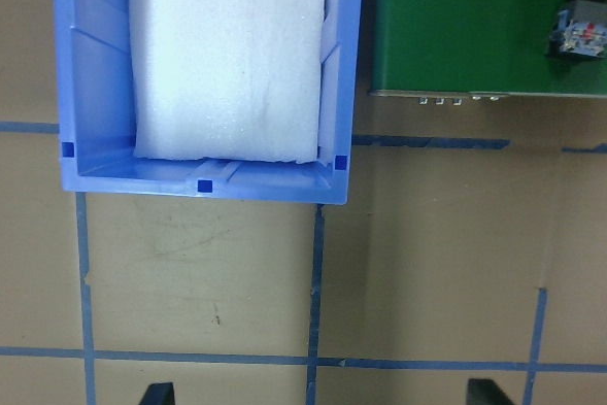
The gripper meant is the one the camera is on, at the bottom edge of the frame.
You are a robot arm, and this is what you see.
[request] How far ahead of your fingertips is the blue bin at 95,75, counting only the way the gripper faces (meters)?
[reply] About 0.209 meters
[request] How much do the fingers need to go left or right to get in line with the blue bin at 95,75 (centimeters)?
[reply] 15.1 centimeters to the left
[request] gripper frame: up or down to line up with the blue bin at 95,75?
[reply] Up
